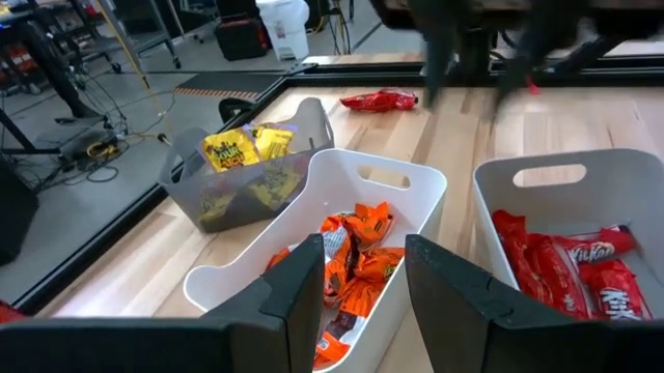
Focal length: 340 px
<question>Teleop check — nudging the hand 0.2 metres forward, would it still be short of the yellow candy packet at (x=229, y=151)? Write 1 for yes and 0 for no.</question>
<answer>1</answer>
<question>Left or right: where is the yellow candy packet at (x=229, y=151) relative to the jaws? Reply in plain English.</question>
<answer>From what I can see, left.</answer>
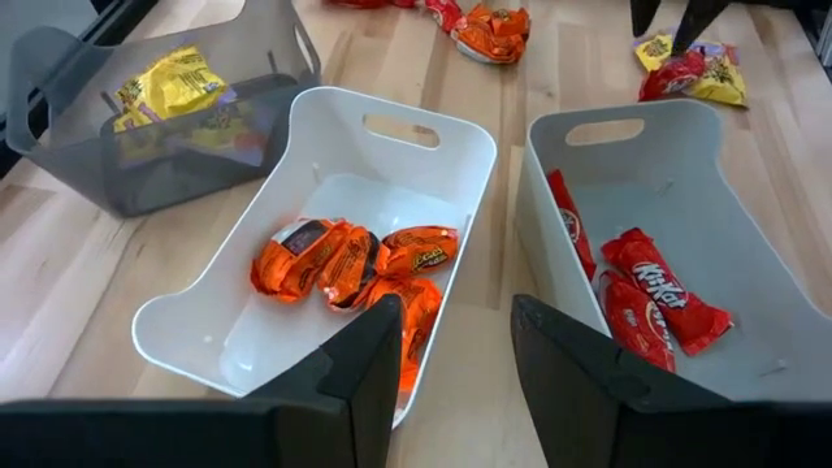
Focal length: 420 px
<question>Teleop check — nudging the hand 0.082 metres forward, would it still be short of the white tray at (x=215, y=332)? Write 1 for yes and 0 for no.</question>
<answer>1</answer>
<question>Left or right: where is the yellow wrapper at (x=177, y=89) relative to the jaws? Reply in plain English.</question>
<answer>From what I can see, left.</answer>
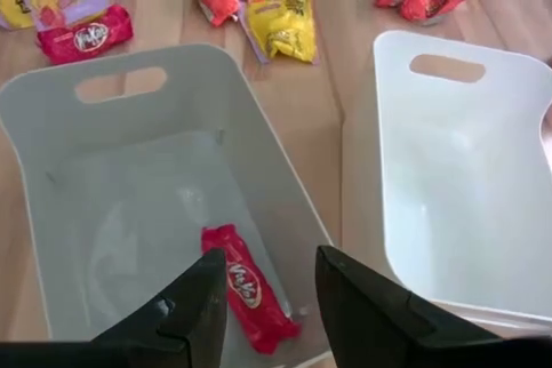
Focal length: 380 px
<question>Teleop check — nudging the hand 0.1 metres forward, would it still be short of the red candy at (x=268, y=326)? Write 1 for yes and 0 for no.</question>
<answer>0</answer>
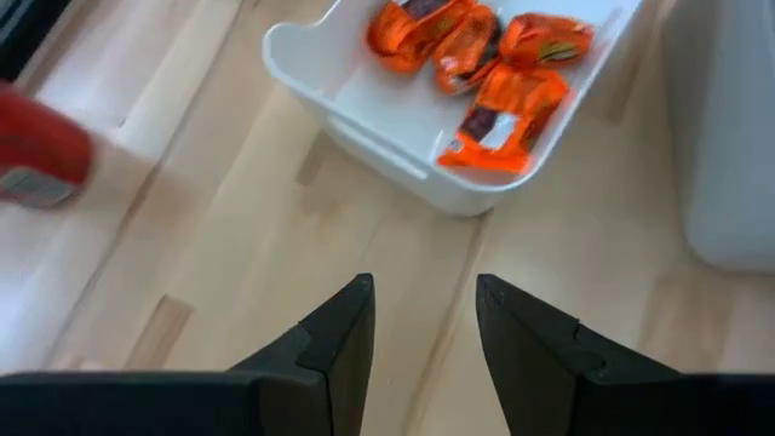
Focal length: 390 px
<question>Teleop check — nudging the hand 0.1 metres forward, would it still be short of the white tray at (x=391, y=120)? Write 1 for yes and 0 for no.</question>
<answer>1</answer>
